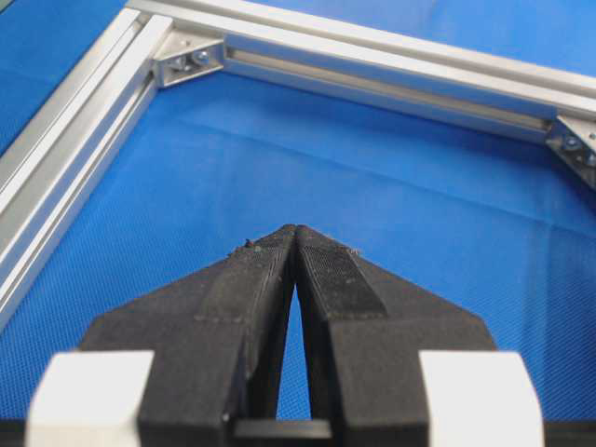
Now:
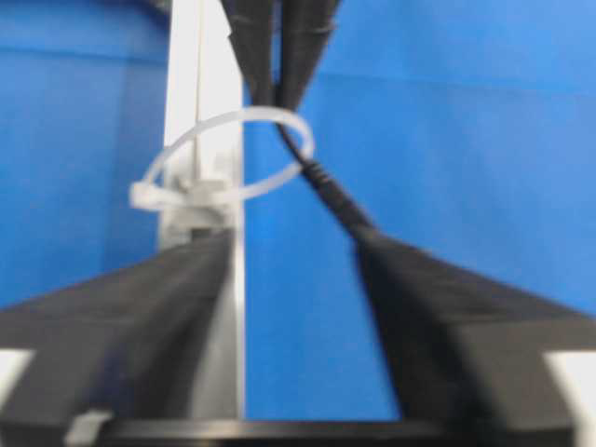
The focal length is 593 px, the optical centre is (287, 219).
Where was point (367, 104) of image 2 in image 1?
out of view
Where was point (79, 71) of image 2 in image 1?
[504, 229]
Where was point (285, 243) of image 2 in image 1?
out of view
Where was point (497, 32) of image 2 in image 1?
out of view
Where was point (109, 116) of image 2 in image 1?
[537, 285]
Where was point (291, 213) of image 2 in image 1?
out of view
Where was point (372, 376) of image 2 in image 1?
out of view
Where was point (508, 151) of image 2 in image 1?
out of view
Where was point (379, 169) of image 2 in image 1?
out of view
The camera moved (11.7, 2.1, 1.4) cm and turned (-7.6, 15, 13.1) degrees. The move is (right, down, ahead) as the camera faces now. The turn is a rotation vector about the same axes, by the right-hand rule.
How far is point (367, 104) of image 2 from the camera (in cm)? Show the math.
In image 1: out of view, so can't triangulate
Estimated depth ≈ 28.7 cm
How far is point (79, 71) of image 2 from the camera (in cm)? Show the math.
In image 1: (504, 229)
Lens distortion: small
Without the rotation = (504, 229) rotated by (7.6, -15, -13.1) degrees = (330, 122)
Shift in x = 330 - 79 = 251 px
Pixels from centre = 330 - 287 = 43 px
Depth = (focal length × move right - pixels from centre × move ahead) / shift = (593 × 11.7 - 43 × 1.4) / 251 = (6938.1 - 60.2) / 251 = 6877.9 / 251 = 27.4 cm
